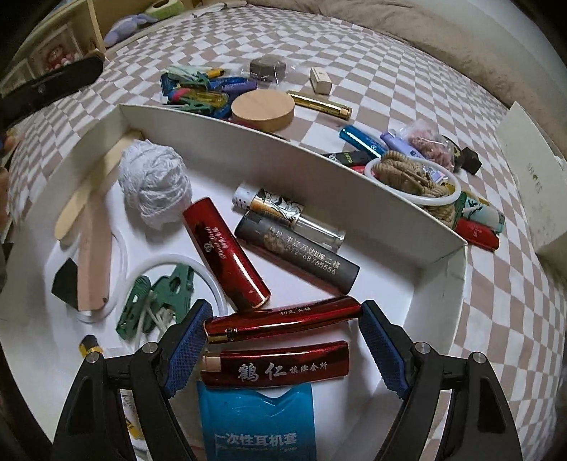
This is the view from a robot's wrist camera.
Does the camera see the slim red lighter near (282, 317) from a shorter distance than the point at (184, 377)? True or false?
False
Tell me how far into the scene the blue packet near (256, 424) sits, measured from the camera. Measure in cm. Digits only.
8.2
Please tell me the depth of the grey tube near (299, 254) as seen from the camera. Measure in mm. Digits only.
129
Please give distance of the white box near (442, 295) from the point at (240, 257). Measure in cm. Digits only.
12.2
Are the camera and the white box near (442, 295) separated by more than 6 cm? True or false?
True
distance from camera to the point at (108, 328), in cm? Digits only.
10.9
